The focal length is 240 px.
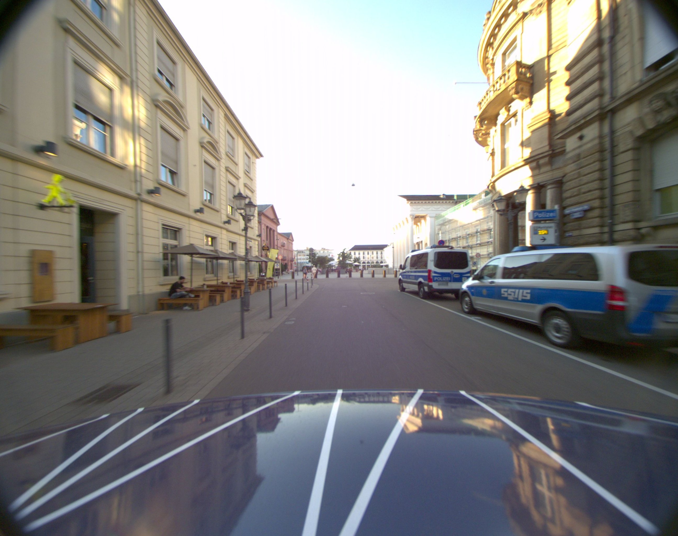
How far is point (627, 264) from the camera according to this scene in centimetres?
352

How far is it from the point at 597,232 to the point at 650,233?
56.5 inches

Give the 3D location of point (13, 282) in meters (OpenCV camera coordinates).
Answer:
(-7.05, 0.25, 5.13)

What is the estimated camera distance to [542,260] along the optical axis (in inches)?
192

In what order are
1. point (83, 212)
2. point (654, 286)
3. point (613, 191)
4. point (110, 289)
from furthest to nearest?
point (613, 191) → point (110, 289) → point (83, 212) → point (654, 286)

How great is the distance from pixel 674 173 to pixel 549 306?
8420 millimetres

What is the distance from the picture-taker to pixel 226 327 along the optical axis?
23.4 ft

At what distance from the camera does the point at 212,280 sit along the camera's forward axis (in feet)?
41.6

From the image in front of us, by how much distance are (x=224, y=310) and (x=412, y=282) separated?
351 inches

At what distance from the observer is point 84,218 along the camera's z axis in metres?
7.25

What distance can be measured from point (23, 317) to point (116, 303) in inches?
106

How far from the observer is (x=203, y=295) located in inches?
371

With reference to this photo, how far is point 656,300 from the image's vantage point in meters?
3.46

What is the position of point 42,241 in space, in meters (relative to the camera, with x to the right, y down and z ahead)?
(-7.07, -0.70, 5.64)

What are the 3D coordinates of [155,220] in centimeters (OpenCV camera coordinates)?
(-699, -190, 902)

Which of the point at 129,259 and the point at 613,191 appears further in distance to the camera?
the point at 613,191

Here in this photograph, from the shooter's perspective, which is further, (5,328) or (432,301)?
(432,301)

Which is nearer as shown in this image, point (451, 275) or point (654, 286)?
point (654, 286)

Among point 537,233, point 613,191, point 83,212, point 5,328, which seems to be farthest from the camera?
point 537,233

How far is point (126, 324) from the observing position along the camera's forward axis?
236 inches

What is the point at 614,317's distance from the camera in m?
3.60

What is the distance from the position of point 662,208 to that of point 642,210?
477 mm

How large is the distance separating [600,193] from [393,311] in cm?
941
